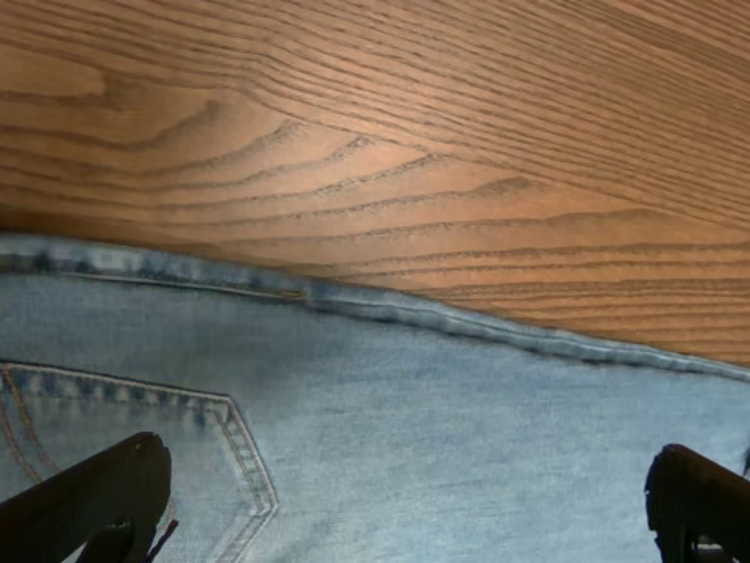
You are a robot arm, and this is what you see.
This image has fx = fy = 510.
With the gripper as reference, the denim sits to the left.
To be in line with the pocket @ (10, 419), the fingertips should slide 16 centimeters to the left.
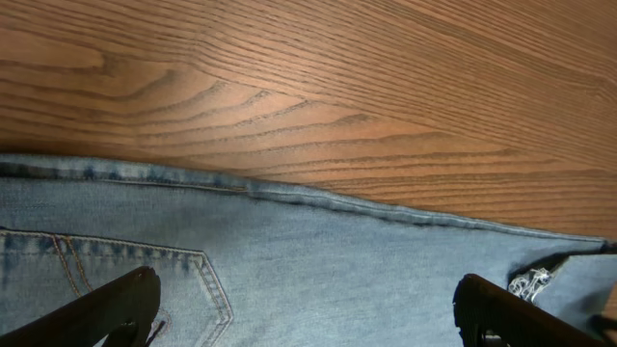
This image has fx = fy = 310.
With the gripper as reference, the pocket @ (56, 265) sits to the left.
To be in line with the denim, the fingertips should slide 1 centimeter to the left.
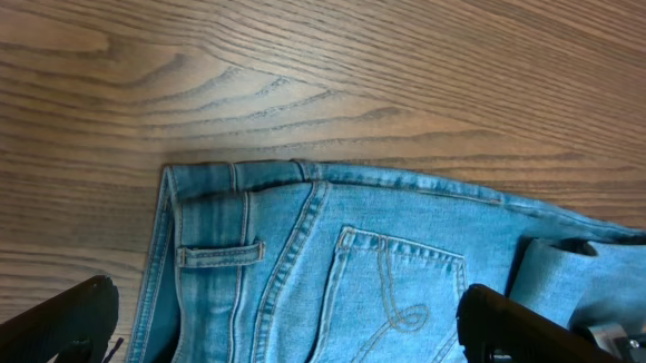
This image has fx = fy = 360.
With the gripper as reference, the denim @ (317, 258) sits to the right.
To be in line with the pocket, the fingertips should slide 8 centimeters to the right.
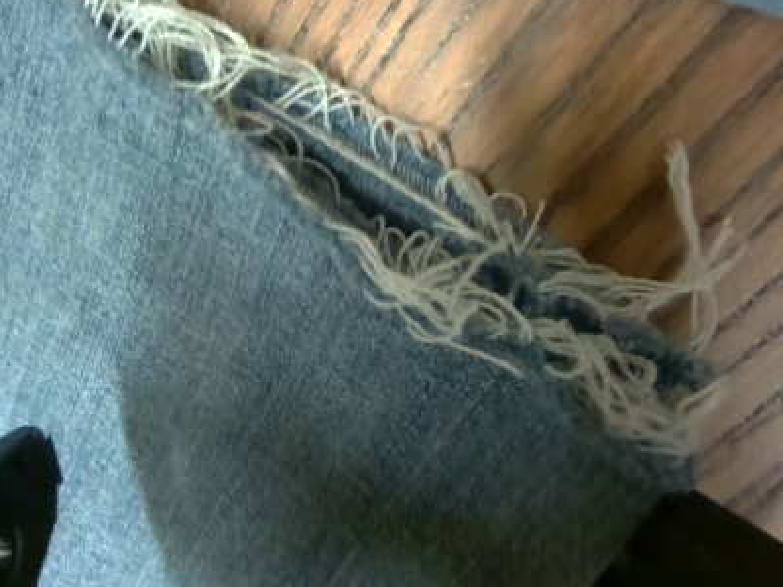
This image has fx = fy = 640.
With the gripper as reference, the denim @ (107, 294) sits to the left.
